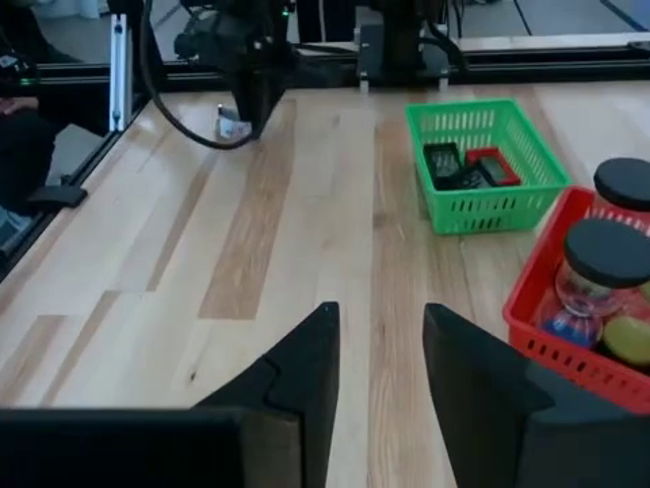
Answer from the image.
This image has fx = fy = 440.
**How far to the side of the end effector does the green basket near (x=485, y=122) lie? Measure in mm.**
140 millimetres right.

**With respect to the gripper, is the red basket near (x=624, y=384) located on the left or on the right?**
Right.

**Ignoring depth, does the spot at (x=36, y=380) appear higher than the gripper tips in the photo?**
No.

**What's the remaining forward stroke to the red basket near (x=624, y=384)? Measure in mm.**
101 millimetres.

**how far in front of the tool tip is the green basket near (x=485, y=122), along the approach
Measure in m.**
0.380 metres.

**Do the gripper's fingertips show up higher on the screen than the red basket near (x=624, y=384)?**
Yes.

